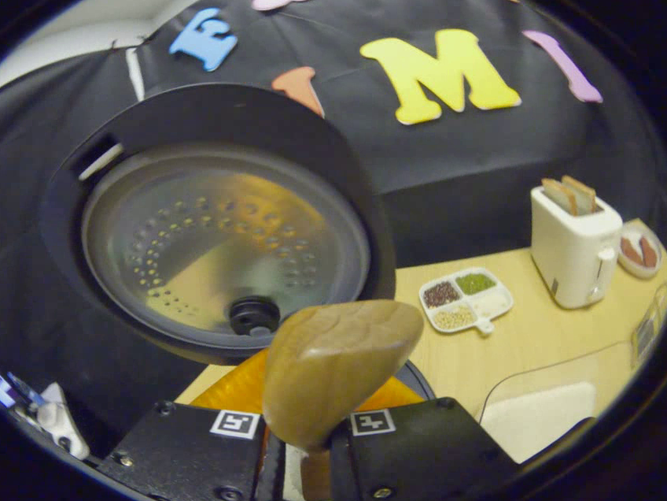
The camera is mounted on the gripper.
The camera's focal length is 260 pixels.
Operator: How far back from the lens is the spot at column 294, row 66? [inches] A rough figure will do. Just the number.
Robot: 21
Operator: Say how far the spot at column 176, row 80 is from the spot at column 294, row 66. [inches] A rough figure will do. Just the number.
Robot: 18
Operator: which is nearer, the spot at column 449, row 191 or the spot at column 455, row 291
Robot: spot at column 455, row 291
